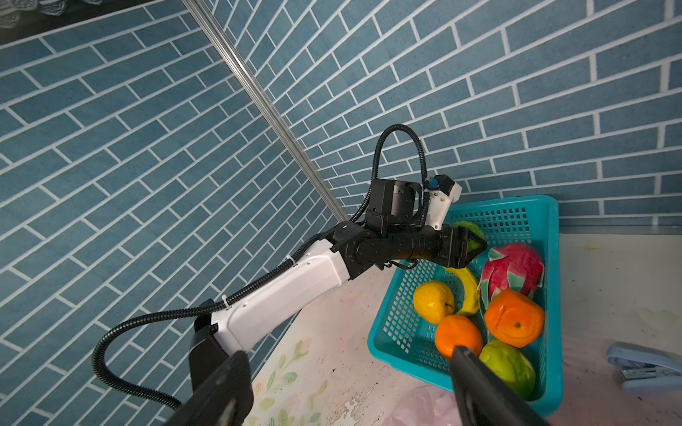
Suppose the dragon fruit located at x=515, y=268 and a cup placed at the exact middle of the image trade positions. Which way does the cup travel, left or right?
right

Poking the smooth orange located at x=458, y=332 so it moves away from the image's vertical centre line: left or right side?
left

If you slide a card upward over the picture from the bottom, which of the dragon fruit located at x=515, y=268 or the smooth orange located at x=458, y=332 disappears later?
the dragon fruit

